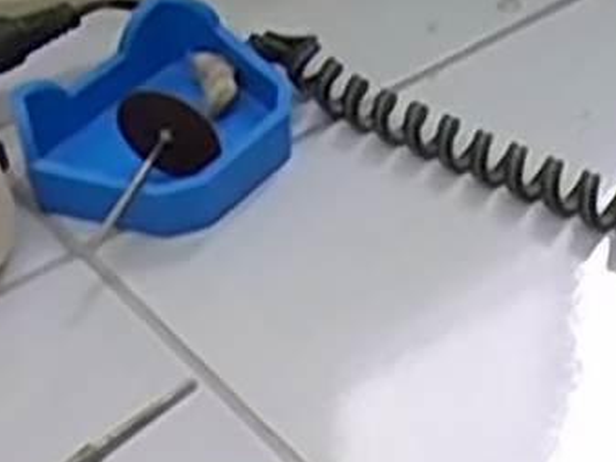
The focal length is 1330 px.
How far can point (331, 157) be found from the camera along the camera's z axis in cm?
39.8

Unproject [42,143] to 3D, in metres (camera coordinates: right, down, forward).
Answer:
(-0.075, -0.025, 0.381)

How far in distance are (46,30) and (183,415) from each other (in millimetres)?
137

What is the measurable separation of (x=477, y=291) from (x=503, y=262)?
0.45 inches

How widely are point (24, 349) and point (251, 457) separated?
6.8cm

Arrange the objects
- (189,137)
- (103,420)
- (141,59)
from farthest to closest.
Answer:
(141,59)
(189,137)
(103,420)

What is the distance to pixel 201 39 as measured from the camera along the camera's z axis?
1.358 ft

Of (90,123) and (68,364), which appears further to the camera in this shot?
(90,123)

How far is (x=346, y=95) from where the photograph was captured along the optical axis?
15.78 inches

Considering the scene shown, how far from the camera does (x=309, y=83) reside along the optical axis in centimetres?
40.8

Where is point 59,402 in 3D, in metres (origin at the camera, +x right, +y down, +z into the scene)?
(-0.060, 0.042, 0.326)

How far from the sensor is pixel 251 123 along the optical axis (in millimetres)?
396

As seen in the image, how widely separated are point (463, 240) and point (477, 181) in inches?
0.69

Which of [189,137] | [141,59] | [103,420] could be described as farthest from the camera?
[141,59]

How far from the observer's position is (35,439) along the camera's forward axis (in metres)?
0.318

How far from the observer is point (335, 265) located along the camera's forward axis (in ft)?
1.287

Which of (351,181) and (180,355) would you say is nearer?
(180,355)

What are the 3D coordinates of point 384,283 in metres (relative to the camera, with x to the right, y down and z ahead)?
(0.023, 0.016, 0.389)

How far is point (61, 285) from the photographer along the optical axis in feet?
1.168

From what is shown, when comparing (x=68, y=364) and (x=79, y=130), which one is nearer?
(x=68, y=364)

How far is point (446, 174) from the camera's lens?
1.258ft

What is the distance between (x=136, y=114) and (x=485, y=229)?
0.104 m

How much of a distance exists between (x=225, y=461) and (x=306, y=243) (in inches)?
3.90
